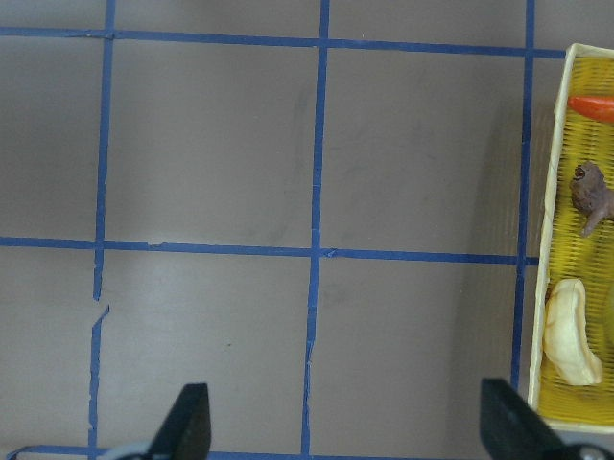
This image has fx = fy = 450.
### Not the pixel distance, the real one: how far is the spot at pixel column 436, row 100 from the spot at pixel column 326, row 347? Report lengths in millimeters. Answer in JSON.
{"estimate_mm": 306}

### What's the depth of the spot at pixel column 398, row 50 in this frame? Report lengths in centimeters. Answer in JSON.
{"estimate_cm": 50.0}

